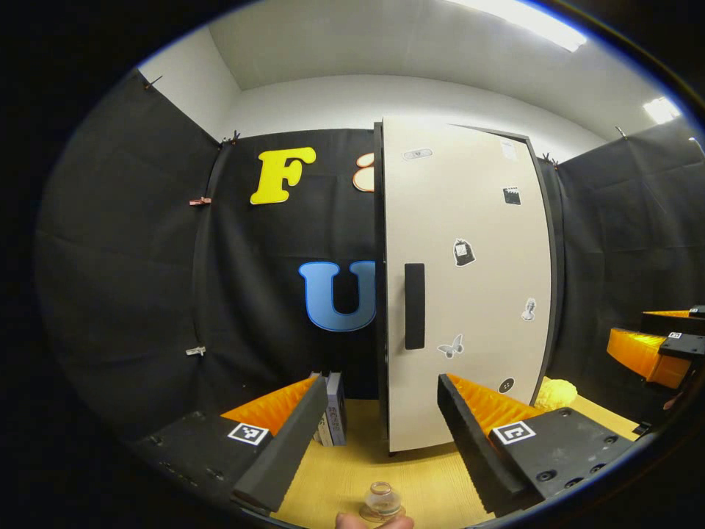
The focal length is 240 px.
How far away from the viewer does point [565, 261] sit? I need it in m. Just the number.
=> 0.915
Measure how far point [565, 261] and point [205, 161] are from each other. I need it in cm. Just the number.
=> 198.0
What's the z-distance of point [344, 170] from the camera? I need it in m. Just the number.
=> 0.976
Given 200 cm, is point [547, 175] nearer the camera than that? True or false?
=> true
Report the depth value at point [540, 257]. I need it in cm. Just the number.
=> 37.4
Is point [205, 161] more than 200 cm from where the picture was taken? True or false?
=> false
